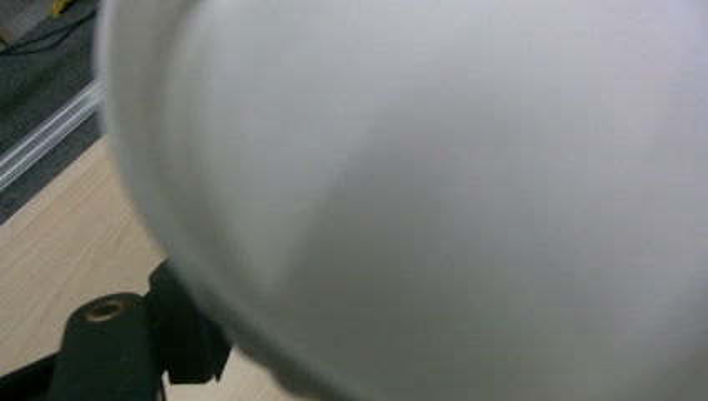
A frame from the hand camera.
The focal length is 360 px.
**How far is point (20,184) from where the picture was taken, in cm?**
I'd say 107.3 centimetres.

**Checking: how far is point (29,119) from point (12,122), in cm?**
roughly 4.7 centimetres

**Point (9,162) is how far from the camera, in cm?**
Its depth is about 108.5 centimetres.

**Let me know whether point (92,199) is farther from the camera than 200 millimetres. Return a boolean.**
true

